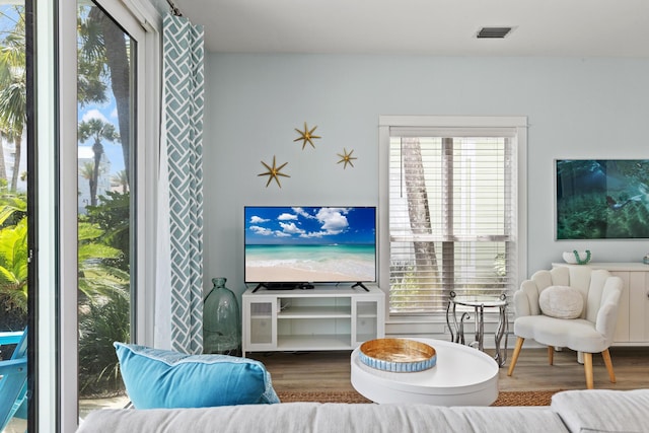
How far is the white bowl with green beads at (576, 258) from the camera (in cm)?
398.8
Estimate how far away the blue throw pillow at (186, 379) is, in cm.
103.9
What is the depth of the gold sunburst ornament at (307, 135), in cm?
412.1
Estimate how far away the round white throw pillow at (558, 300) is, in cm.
354.5
